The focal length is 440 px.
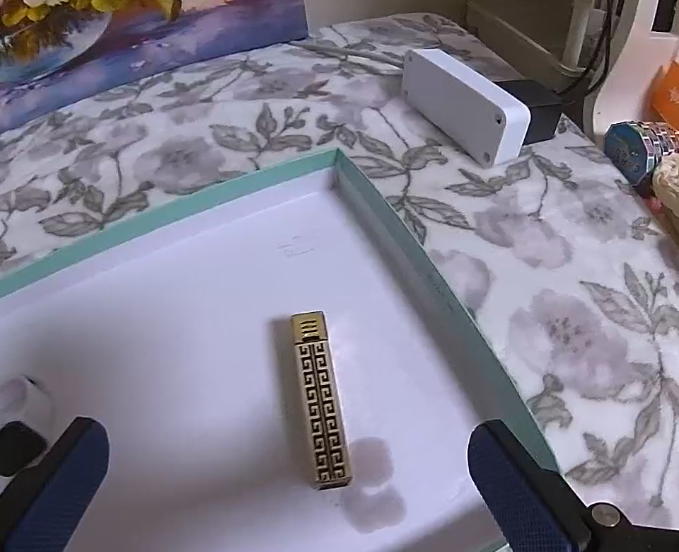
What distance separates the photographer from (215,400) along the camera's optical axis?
0.198 metres

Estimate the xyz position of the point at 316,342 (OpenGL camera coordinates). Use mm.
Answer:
(-10, -30, -194)

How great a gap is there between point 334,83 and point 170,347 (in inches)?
10.62

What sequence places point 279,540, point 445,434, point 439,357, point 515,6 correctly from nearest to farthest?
point 279,540, point 445,434, point 439,357, point 515,6

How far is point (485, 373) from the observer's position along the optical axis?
19.0 centimetres

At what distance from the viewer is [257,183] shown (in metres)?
0.255

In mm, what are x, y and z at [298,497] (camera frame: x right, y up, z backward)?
(-16, -96, -172)

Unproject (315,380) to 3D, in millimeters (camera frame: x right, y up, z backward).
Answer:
(-10, -45, -183)

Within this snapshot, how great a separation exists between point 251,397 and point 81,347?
10.6 centimetres

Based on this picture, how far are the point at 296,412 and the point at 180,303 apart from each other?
9.1 centimetres

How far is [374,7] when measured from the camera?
1.559 ft

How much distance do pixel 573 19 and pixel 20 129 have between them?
61.0 cm

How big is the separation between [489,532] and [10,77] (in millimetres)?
554

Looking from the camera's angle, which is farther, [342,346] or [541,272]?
[541,272]

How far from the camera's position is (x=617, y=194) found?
0.946ft

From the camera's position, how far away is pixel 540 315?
227 millimetres

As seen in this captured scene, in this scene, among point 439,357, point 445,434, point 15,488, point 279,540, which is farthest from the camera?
point 439,357

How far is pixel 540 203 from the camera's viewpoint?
279 mm

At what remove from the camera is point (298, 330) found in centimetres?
19.7

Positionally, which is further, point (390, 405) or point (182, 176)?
point (182, 176)

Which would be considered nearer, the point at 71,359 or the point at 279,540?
the point at 279,540

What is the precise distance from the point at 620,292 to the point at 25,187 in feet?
1.481

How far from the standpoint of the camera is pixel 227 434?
188 millimetres
